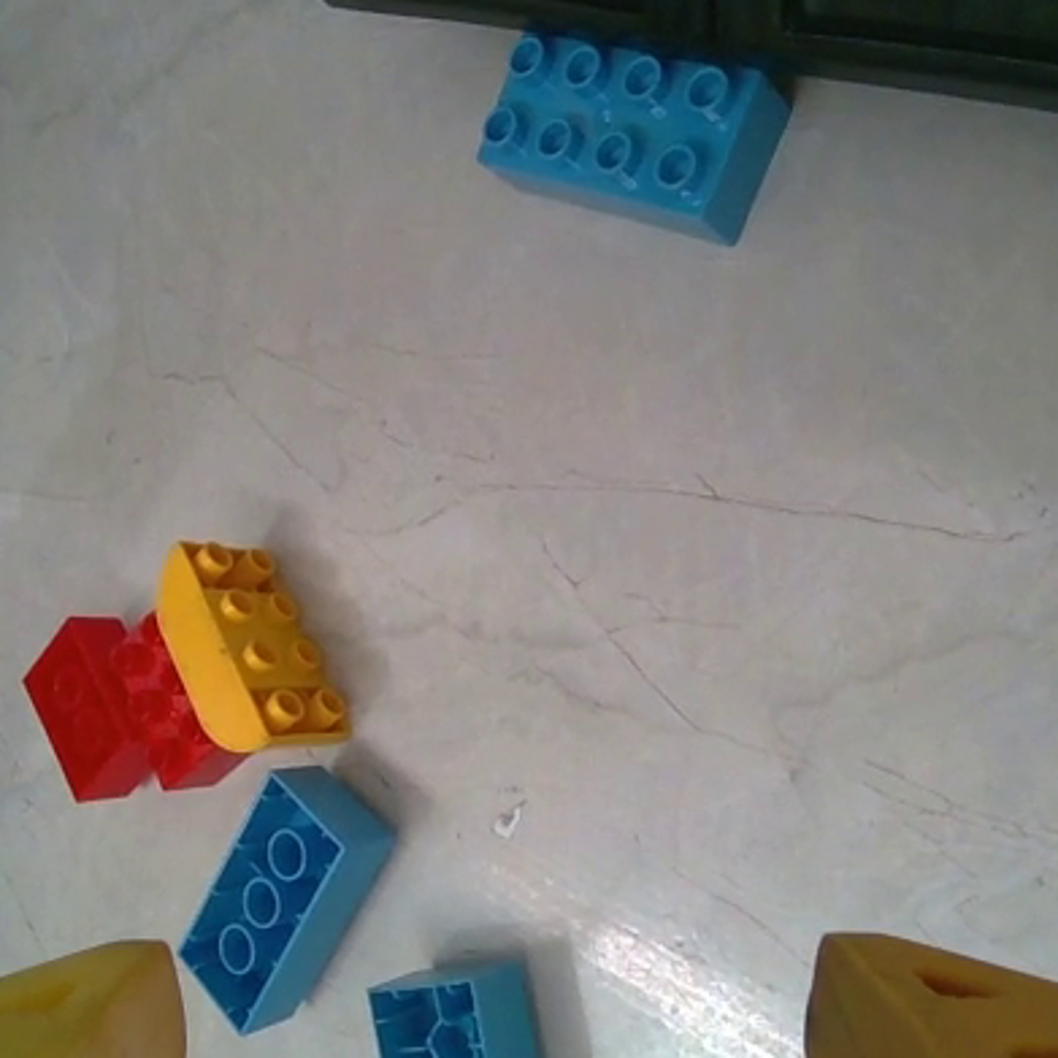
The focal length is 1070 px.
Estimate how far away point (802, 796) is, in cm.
22.0
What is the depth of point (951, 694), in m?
0.205
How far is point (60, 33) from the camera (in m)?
0.387
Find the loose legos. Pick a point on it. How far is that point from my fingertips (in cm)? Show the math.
Where the fingertips would meet: pixel (491, 997), depth ≈ 9.3 cm
Loose legos: pixel (282, 891), depth ≈ 27.3 cm
Ahead = object depth − fingertip depth = 27.3 − 9.3 = 18.0 cm
Right of the fingertips ≈ -5.1 cm
Down from the fingertips ≈ 4.1 cm
Straight-line distance = √(ahead² + right² + down²) = √(18.0² + (-5.1)² + 4.1²) = 19.2 cm
